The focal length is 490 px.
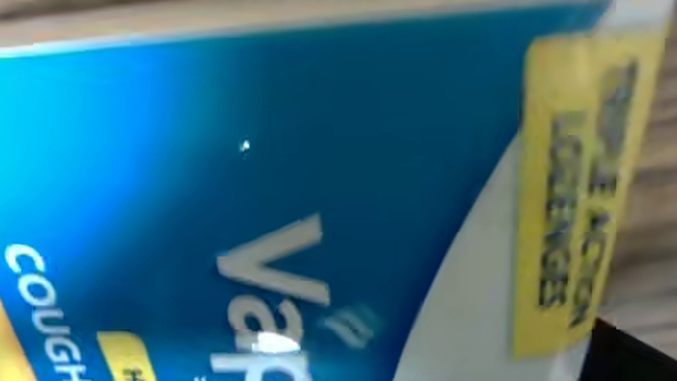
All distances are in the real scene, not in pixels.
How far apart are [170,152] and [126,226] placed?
10mm

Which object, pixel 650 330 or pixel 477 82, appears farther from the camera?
pixel 650 330

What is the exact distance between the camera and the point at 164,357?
0.059 metres

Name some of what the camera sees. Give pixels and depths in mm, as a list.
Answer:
- blue lozenge box (266, 181): 48 mm

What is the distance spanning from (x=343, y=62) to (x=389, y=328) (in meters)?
0.030

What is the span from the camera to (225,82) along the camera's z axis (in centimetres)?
4.3

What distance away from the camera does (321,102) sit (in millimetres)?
44

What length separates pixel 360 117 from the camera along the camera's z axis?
1.76 inches

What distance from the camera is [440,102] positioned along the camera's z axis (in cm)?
4.4

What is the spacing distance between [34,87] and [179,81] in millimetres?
14

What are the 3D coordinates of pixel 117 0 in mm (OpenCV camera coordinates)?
(-30, -26, 64)

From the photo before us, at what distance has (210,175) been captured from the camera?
0.047m

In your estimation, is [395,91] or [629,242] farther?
[629,242]

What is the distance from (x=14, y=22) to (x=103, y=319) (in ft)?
0.143

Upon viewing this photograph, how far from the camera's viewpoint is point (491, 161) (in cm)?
4.7

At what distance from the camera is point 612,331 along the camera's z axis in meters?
0.084

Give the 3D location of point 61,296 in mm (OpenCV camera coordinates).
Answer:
(-31, 12, 55)
